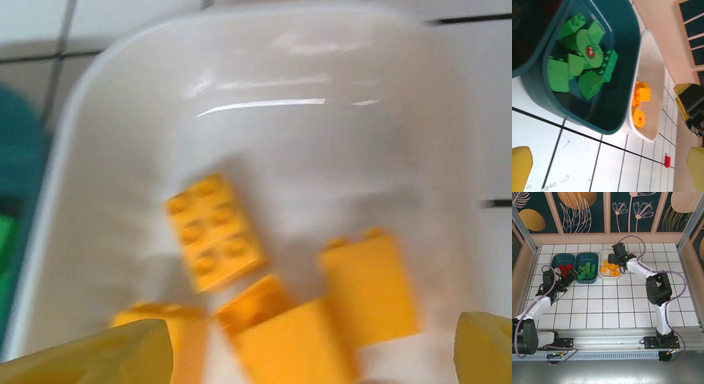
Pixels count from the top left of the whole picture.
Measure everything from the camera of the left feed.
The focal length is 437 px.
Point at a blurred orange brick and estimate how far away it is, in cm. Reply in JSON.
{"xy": [295, 357], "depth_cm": 16.0}
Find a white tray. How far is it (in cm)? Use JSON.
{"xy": [279, 54], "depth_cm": 19.5}
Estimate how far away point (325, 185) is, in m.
0.215
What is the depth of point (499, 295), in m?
0.188
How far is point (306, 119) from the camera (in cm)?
22.4
